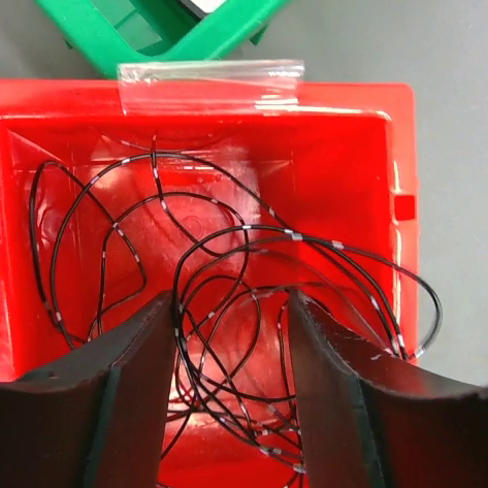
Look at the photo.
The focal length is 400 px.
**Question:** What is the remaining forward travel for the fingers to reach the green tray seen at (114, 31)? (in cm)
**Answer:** approx. 3.6 cm

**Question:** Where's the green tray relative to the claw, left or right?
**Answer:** left

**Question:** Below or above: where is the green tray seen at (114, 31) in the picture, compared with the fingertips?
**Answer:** above

